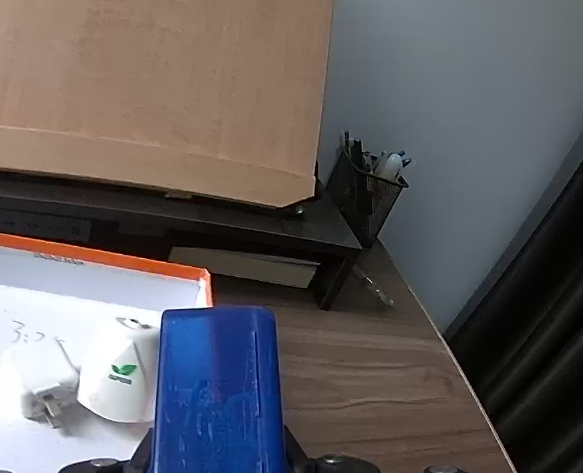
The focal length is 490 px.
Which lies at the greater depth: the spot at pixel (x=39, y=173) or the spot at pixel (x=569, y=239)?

The spot at pixel (x=569, y=239)

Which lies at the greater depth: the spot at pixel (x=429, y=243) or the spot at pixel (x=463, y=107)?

The spot at pixel (x=429, y=243)

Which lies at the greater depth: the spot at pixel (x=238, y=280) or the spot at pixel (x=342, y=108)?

The spot at pixel (x=342, y=108)

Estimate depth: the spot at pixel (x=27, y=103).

35.6 cm

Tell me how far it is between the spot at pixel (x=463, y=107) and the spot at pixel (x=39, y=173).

55.3 cm

